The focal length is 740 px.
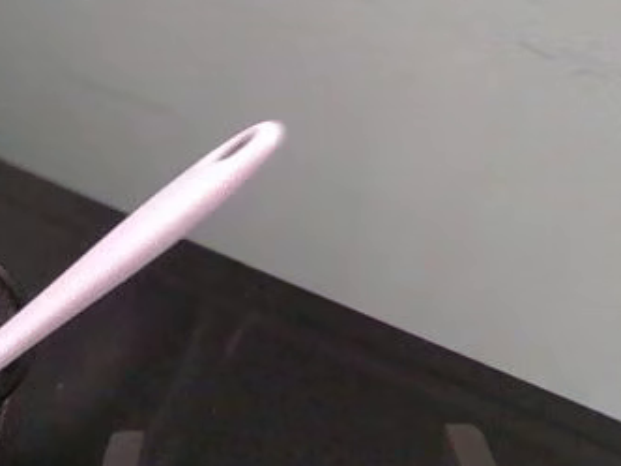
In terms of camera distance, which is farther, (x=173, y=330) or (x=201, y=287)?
(x=201, y=287)

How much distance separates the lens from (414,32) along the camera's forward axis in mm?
695

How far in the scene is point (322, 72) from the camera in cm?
72.5

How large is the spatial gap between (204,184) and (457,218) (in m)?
0.623

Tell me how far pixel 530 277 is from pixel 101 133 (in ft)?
1.579

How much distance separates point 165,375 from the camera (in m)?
0.358

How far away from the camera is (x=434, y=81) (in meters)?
0.711

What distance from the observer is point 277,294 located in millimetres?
442

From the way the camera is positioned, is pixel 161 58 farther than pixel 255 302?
Yes

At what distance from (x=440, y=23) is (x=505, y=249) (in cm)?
24.3

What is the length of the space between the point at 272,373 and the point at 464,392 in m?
0.117

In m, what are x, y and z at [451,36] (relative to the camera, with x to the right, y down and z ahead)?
(0.131, -0.184, 0.691)

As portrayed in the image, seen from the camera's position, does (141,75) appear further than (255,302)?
Yes

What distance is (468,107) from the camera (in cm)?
71.7

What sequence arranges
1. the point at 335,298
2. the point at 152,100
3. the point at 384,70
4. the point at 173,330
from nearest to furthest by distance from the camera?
the point at 173,330 → the point at 384,70 → the point at 152,100 → the point at 335,298

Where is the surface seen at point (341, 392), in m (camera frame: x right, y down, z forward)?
(0.015, 0.082, 0.393)

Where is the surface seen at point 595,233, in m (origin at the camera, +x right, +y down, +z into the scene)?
(0.279, -0.001, 0.753)

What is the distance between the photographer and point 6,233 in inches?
15.63

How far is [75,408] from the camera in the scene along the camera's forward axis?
324mm

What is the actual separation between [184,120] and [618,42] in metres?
0.424

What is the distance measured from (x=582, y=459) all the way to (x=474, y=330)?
0.405m

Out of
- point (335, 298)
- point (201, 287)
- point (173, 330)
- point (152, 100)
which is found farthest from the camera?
point (335, 298)

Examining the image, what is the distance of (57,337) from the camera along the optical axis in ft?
1.157
